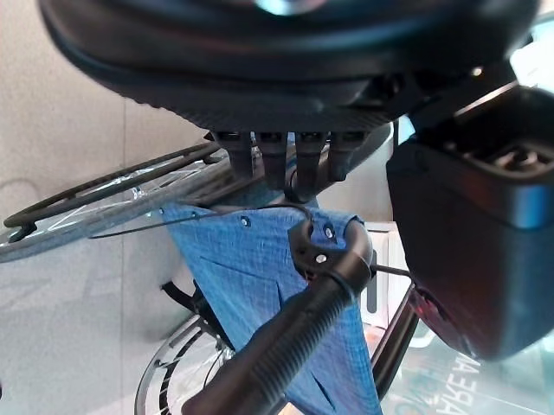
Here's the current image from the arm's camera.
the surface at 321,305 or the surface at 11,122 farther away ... The surface at 11,122
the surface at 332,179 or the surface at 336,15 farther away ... The surface at 332,179
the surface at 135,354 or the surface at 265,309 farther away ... The surface at 135,354
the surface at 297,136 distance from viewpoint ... 0.105 m
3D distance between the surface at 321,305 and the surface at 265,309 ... 0.240 m
